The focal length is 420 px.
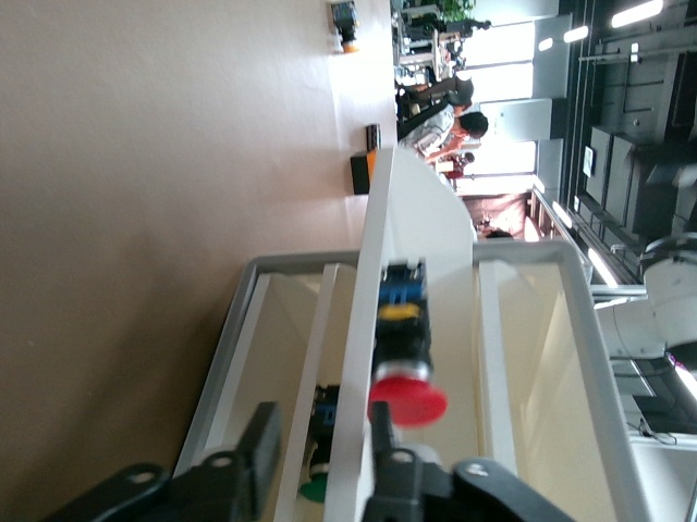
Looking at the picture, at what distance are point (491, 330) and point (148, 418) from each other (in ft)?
0.788

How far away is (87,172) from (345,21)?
0.627 m

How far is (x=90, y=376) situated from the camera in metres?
0.228

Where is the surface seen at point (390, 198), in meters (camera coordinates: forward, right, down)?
(0.269, 0.025, -0.043)

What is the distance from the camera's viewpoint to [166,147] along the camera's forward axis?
29.2 cm

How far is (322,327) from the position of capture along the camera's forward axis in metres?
0.342

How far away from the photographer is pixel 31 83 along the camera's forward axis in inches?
7.89

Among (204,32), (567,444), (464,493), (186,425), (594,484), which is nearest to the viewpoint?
(464,493)

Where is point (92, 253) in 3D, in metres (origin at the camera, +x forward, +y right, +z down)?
(0.231, -0.143, -0.007)

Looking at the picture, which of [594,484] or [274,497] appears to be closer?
[594,484]

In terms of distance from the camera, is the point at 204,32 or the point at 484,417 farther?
the point at 204,32

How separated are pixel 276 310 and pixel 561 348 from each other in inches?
9.29

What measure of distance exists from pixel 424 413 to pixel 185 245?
20.9cm

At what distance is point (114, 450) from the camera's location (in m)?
0.243

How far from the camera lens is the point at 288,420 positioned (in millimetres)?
334

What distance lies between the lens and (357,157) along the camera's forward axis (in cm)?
79.1

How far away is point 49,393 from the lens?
0.205 meters

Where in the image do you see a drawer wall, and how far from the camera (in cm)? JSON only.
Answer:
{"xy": [370, 326], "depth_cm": 19.0}
